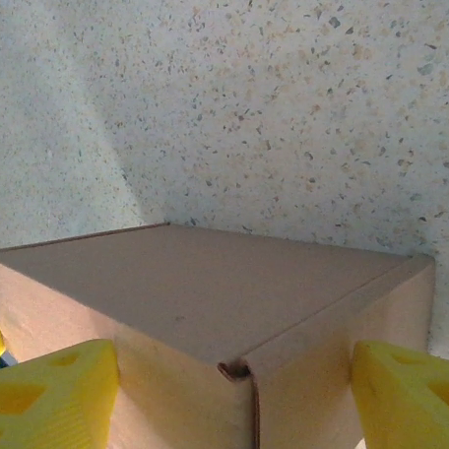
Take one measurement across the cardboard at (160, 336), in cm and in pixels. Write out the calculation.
Physical size: about 16.4 cm
Opposite edges: (4, 336), (426, 336)
Size in the image = 426 - 4 = 422 px
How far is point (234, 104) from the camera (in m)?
0.188
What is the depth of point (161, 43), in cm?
21.7
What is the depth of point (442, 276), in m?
0.136
